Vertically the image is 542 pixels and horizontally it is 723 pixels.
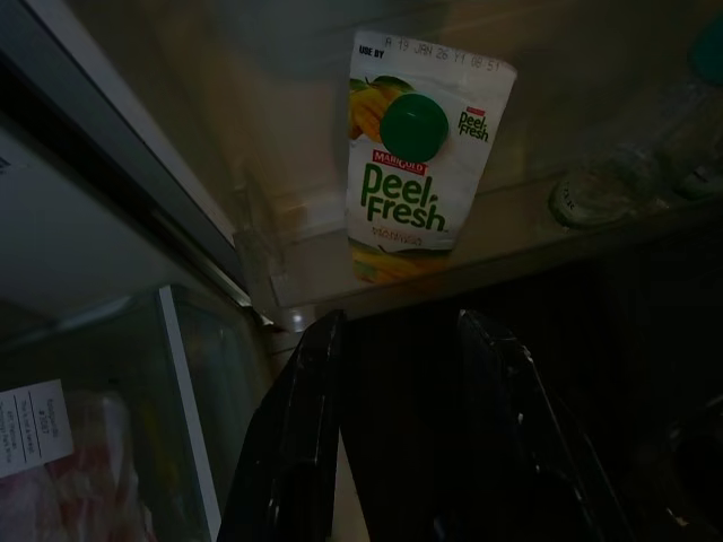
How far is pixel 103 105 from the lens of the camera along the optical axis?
207 mm

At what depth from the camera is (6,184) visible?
0.231 meters

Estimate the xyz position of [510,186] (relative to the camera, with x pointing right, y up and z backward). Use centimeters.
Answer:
(12.0, 6.9, -38.4)

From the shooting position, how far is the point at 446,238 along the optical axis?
0.770 feet

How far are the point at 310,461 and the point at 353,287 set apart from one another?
28.2 cm

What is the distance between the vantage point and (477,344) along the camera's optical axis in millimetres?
97

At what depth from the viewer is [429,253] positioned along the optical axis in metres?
0.254

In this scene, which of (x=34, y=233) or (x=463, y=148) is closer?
(x=463, y=148)

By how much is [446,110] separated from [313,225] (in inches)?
8.17

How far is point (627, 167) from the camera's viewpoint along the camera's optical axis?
1.070 feet

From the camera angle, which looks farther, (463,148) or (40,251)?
(40,251)

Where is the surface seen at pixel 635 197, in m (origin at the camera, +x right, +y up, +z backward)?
(0.193, 0.052, -0.329)

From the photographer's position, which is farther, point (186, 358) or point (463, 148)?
point (186, 358)

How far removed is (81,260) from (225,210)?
108 millimetres

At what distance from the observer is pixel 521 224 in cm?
37.0

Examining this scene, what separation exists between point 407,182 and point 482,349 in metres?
0.128

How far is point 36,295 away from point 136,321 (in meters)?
0.074

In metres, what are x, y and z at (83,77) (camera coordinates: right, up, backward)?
(-0.119, 0.081, -0.191)

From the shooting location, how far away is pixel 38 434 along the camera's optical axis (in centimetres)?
26.2

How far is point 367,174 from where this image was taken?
0.692 ft

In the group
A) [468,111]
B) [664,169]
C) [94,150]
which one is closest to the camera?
[468,111]

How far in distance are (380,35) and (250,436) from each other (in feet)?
0.470

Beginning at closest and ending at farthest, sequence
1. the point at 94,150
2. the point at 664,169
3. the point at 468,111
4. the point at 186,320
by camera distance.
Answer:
the point at 468,111 < the point at 94,150 < the point at 664,169 < the point at 186,320
